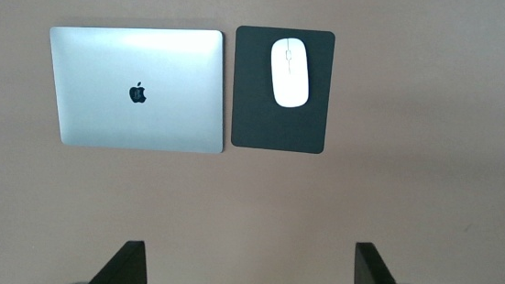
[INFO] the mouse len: 11.4cm.
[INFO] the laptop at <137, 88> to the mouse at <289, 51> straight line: 26.9cm.
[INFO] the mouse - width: 5.6cm.
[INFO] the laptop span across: 20.9cm.
